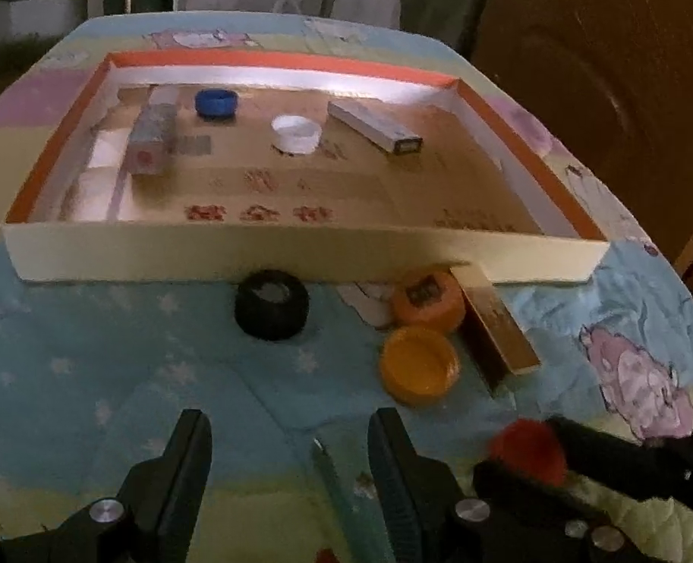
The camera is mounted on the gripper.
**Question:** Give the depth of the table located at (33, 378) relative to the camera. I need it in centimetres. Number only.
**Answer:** 14

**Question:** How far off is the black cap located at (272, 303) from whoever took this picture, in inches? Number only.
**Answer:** 7

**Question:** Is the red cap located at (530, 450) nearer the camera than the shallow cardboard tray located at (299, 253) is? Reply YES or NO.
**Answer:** YES

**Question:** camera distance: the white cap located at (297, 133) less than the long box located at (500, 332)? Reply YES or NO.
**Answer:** NO

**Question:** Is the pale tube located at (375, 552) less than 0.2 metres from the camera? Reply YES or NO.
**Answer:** YES

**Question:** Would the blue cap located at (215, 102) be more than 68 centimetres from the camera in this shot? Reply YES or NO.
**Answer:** NO

